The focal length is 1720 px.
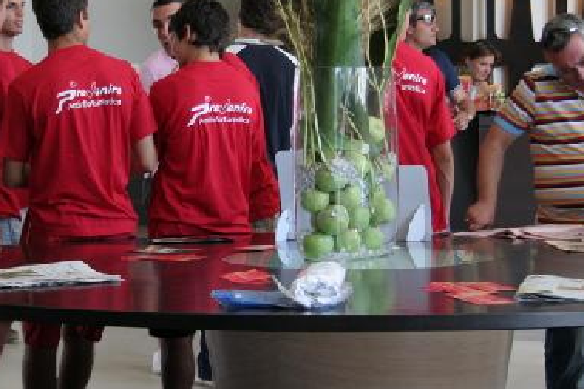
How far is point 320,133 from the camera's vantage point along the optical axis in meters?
4.20

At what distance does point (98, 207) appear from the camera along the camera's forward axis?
529 centimetres

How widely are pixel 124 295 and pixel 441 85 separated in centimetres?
267

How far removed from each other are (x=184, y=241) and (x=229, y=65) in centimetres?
93

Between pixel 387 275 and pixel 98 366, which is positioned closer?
pixel 387 275

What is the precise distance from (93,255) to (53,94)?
94cm

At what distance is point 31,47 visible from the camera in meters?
11.6

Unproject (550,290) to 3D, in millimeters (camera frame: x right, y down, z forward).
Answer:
(521, 194, 3513)

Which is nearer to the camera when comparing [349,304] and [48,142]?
[349,304]

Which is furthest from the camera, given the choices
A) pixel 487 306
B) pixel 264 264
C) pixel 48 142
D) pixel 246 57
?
pixel 246 57

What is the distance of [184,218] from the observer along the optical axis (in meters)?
5.48

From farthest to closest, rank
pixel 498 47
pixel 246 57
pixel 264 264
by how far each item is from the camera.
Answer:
pixel 498 47 → pixel 246 57 → pixel 264 264

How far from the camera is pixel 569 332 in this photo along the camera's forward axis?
17.8 feet

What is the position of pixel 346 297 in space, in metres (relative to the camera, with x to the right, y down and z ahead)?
(0.11, 0.21, 3.47)

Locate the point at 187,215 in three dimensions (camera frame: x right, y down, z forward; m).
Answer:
(-0.33, 0.07, 5.49)

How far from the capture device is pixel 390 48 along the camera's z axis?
4.40m

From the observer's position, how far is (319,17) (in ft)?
13.8

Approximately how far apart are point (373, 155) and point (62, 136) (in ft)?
4.43

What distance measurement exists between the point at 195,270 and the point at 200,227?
4.50 feet

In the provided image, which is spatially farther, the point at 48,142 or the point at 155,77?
the point at 155,77

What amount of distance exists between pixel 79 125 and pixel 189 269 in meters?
1.26

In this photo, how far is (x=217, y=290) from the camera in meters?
3.58

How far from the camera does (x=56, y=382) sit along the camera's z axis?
5983 mm
